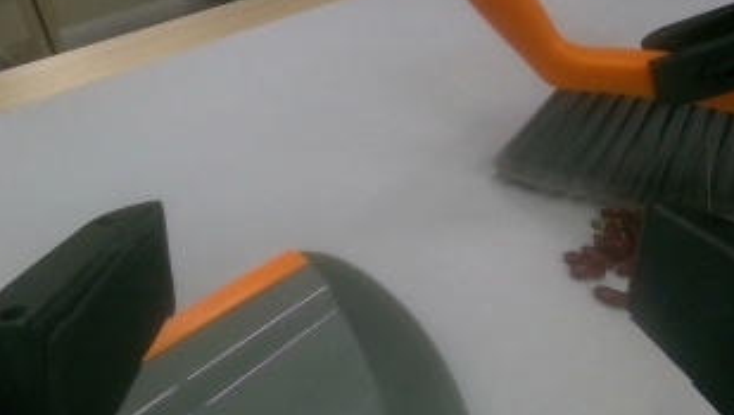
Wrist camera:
Input: What distance separates the pan located at (298, 378) from the camera in centimetres?
Output: Around 19.7 cm.
Input: What distance separates the spot at (41, 145) from the camera in centimetres?
Output: Around 29.7 cm.
Input: What distance separates the spot at (224, 160) from the camera in centimetres?
Output: Around 29.6 cm.
